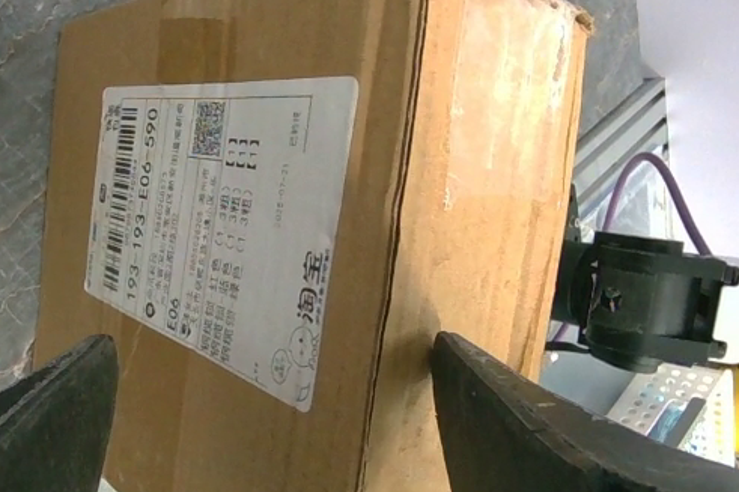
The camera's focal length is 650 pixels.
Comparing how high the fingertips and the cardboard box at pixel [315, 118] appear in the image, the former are lower.
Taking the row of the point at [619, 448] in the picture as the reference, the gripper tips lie above it.
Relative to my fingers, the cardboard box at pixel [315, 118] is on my right.
